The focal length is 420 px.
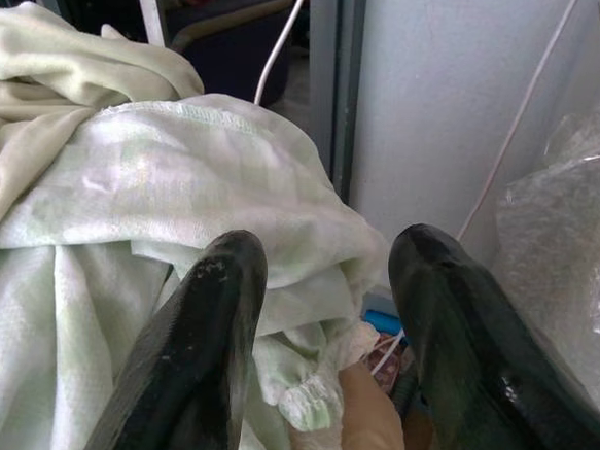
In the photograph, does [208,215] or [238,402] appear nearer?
[238,402]

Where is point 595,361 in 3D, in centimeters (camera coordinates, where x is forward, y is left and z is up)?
(21.4, -15.2, -7.0)

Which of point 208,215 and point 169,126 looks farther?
point 169,126

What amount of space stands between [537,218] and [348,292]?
4.83 inches

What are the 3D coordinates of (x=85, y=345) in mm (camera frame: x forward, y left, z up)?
(116, 58, -33)

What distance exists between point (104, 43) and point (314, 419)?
0.182 metres

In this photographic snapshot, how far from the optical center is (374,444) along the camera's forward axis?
0.866ft

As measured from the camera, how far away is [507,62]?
0.663 meters

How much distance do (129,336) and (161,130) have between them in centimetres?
8.0

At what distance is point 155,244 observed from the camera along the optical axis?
0.135 metres

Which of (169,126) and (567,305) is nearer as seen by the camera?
(169,126)

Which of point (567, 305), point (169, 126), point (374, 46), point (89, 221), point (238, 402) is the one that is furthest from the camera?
point (374, 46)

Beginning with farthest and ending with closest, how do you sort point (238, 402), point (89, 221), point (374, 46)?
1. point (374, 46)
2. point (89, 221)
3. point (238, 402)

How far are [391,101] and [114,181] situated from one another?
722mm

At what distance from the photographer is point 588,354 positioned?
21.7 cm

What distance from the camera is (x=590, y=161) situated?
191 millimetres

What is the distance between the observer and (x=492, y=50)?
0.665 m

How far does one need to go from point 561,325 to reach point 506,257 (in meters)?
0.051

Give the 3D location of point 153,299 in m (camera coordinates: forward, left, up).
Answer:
(0.134, 0.046, -0.023)

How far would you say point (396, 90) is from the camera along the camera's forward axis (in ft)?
2.539

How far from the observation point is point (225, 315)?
6.8 centimetres

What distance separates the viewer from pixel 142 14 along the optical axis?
3.414ft

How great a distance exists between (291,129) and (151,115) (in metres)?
0.074
